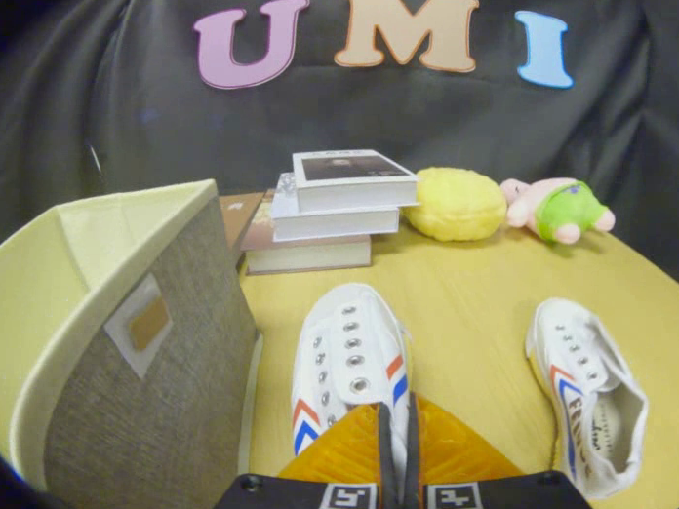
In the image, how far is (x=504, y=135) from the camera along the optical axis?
80.0cm

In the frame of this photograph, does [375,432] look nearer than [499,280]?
Yes

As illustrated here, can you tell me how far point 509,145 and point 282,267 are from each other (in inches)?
31.43

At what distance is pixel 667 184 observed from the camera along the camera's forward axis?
600 millimetres

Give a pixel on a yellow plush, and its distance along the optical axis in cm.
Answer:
[457,204], 46.3 cm

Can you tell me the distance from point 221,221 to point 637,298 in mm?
541

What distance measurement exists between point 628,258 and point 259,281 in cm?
63.0

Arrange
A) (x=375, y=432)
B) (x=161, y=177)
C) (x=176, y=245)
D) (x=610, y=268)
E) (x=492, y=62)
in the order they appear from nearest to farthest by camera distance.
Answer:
(x=375, y=432)
(x=176, y=245)
(x=610, y=268)
(x=492, y=62)
(x=161, y=177)

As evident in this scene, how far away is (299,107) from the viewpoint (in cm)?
78.5

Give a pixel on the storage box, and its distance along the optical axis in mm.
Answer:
[162,409], 117 mm

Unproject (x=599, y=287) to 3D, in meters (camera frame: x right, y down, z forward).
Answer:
(0.381, 0.050, 0.357)

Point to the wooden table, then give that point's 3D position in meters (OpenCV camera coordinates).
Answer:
(474,301), at (0.163, 0.066, 0.361)

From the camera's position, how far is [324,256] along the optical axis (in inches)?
17.13

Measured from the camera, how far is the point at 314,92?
761 mm

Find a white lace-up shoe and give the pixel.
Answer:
(348, 355)

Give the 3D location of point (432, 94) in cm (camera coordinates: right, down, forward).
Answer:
(23.2, -52.1, 76.2)

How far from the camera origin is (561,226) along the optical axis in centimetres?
44.5

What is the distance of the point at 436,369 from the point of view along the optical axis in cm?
27.2

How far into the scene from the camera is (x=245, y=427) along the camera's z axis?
0.212 m

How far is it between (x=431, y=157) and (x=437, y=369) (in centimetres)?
76.7

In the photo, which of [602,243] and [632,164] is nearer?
[602,243]
